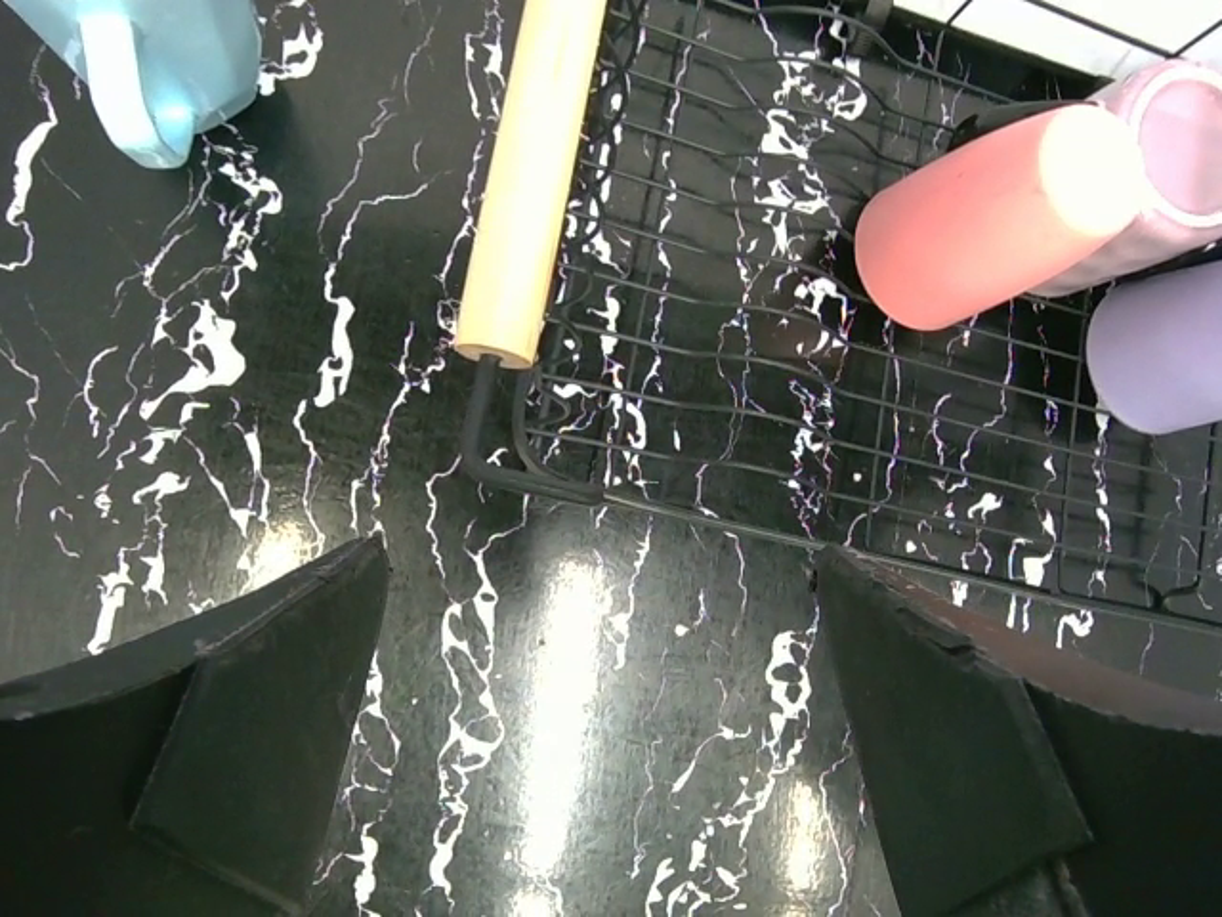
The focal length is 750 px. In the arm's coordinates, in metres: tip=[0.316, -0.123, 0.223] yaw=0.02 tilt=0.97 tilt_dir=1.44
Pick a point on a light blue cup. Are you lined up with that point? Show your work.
Light blue cup: at (167, 67)
Spot straight below the gripper: (509, 543)
Offset right in the picture ≈ -0.137 m
Offset up in the picture ≈ 0.174 m
Picture right, in the arm's axes = (cos(yaw), sin(yaw)) = (cos(0.02), sin(0.02)) = (1.000, 0.020)
Picture up, in the arm's axes = (-sin(yaw), cos(yaw)) = (-0.020, 1.000)
Move = offset right × picture right + offset up × picture up = -0.137 × (1.000, 0.020) + 0.174 × (-0.020, 1.000) = (-0.140, 0.171) m
New position = tip + move = (0.316, -0.123) + (-0.140, 0.171) = (0.176, 0.048) m
Distance to move = √((-0.140)² + 0.171²) = 0.221 m
Lined up (within 0.02 m)? 0.221 ≥ 0.02, so no
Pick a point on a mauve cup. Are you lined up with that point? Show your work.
Mauve cup: at (1156, 329)
Spot straight below the gripper: (509, 543)
Offset right in the picture ≈ 0.310 m
Offset up in the picture ≈ 0.111 m
Picture right, in the arm's axes = (cos(yaw), sin(yaw)) = (cos(0.02), sin(0.02)) = (1.000, 0.020)
Picture up, in the arm's axes = (-sin(yaw), cos(yaw)) = (-0.020, 1.000)
Move = offset right × picture right + offset up × picture up = 0.310 × (1.000, 0.020) + 0.111 × (-0.020, 1.000) = (0.308, 0.117) m
New position = tip + move = (0.316, -0.123) + (0.308, 0.117) = (0.624, -0.006) m
Distance to move = √(0.308² + 0.117²) = 0.329 m
Lined up (within 0.02 m)? 0.329 ≥ 0.02, so no
